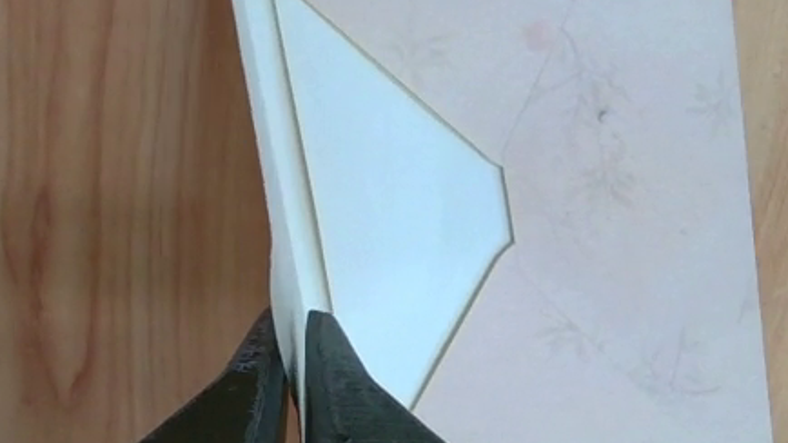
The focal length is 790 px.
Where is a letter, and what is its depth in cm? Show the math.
Location: (394, 200)
Edge pixels: (269, 203), (744, 136)
Size in pixels = sqrt((744 - 269)^2 + (203 - 136)^2) = 480 px
True size: about 11.5 cm
Distance from the camera = focal length * true size / size in pixels = 790 * 11.5 / 480 = 18.9 cm
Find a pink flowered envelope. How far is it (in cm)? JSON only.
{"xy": [610, 84], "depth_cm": 18.1}
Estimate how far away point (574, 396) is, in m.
0.191
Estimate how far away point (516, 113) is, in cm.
17.8
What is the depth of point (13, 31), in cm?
16.6
